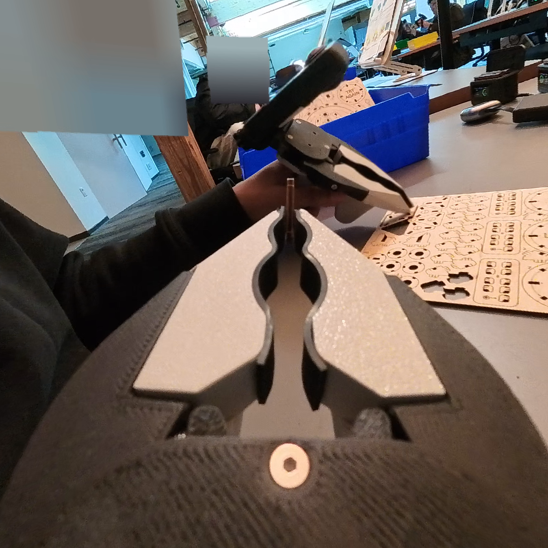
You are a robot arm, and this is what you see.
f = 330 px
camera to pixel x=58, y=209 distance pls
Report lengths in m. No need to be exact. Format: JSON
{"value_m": 3.76}
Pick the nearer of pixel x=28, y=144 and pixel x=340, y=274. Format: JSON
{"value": "pixel x=340, y=274"}
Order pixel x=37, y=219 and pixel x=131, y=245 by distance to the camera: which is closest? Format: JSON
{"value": "pixel x=131, y=245"}
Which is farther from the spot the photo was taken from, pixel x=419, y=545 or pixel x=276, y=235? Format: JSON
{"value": "pixel x=276, y=235"}
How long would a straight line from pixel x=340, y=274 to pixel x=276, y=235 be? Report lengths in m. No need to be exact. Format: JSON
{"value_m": 0.03}
